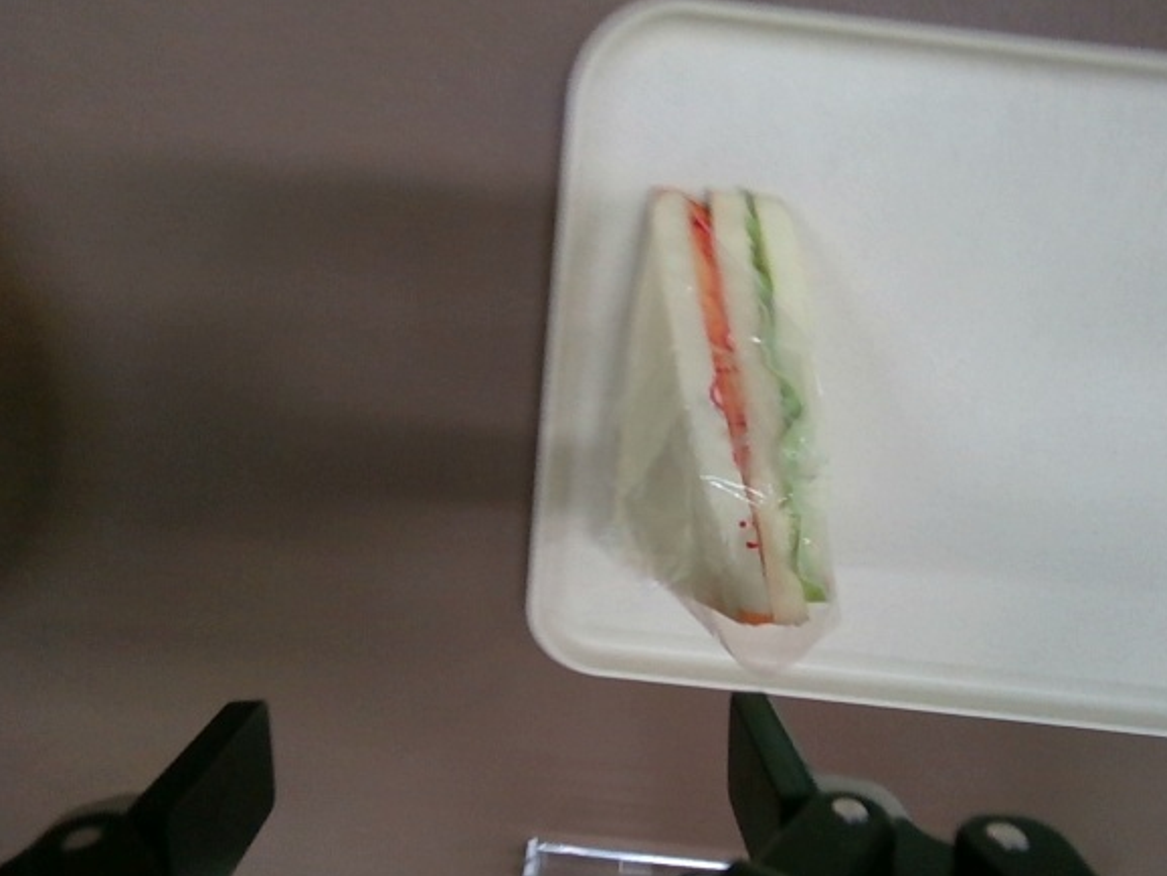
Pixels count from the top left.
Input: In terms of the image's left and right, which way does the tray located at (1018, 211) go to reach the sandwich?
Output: Left.
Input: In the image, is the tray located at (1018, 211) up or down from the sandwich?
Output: Up.
